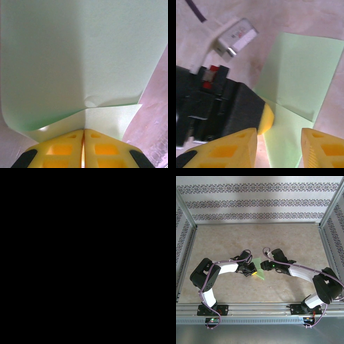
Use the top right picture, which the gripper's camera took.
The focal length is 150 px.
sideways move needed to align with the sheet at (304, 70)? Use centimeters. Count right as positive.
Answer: +3.3
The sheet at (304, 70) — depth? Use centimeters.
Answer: 18.7
